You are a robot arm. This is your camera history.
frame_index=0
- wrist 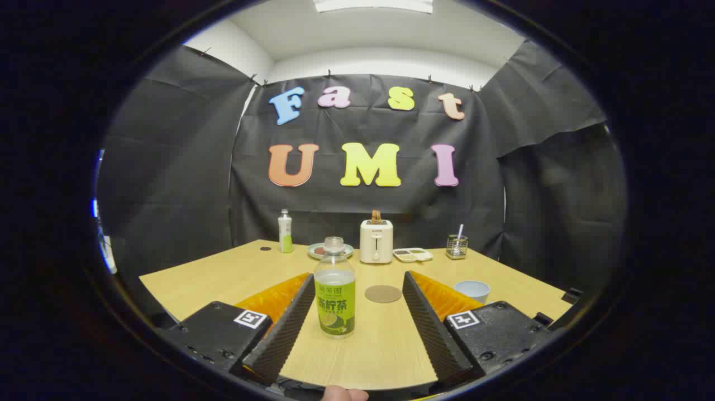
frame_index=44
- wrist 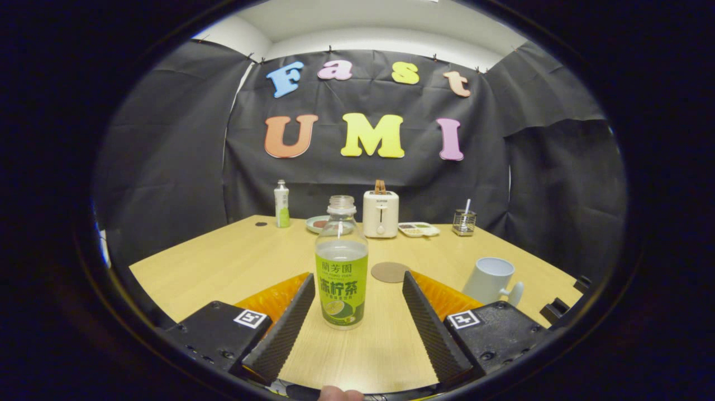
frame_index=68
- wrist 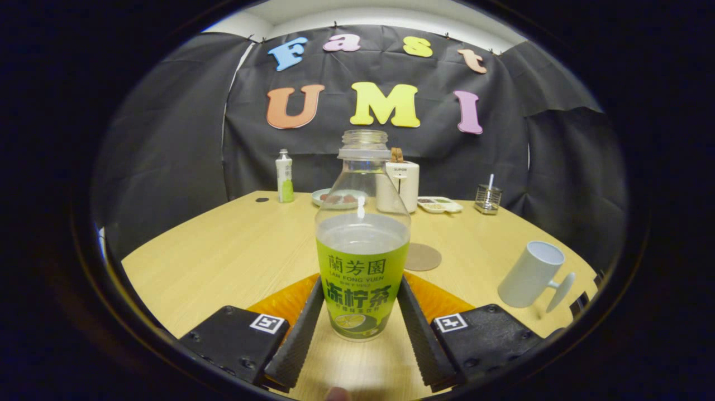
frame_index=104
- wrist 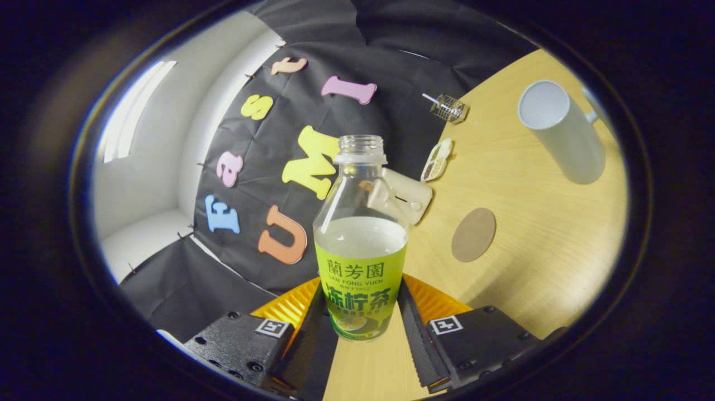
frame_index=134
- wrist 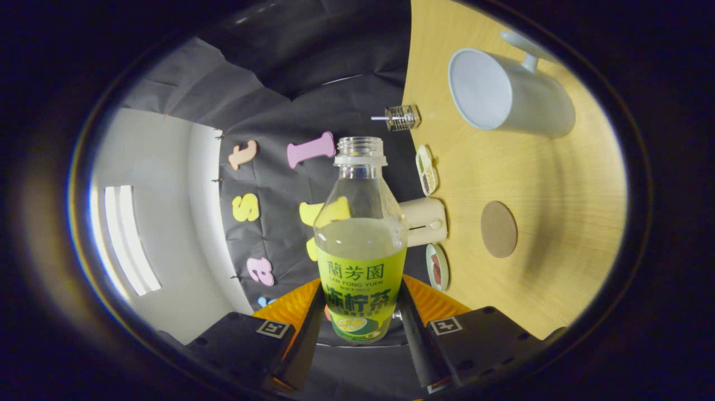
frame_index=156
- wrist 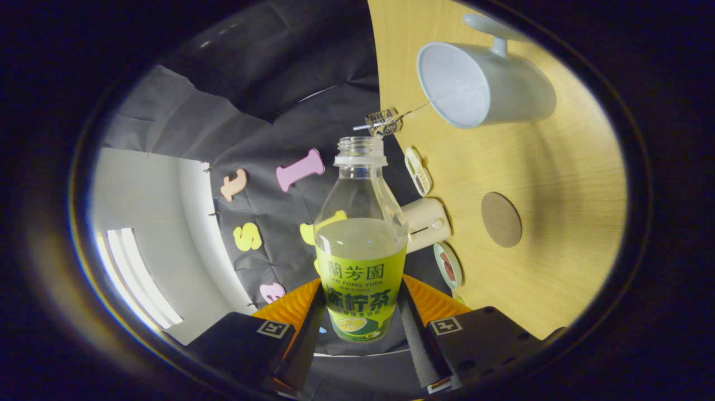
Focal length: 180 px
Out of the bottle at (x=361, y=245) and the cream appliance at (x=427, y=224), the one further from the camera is the cream appliance.
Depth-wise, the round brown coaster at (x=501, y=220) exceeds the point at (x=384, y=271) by 0.164m.
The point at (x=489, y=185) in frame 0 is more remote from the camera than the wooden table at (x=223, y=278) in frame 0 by 0.610m.
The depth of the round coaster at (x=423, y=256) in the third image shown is 0.291m.
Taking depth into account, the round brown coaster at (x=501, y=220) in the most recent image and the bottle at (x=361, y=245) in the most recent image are 0.307m apart.
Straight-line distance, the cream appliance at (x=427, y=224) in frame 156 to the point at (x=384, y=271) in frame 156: 0.443m.
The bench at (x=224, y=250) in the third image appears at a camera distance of 0.256m.
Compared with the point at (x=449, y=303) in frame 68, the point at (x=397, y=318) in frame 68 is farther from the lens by 0.077m.
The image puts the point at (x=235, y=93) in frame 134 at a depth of 0.576m.
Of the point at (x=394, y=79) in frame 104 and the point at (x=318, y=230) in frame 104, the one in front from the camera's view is the point at (x=318, y=230) in frame 104.
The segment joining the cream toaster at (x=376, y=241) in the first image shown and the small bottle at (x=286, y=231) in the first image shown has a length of 0.371m.
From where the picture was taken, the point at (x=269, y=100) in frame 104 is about 0.773m away.
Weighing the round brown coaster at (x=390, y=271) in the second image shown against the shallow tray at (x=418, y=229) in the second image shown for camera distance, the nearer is the round brown coaster.
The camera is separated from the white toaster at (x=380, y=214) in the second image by 0.598m.
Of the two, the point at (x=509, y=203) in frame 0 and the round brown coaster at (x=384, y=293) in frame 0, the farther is the point at (x=509, y=203) in frame 0.
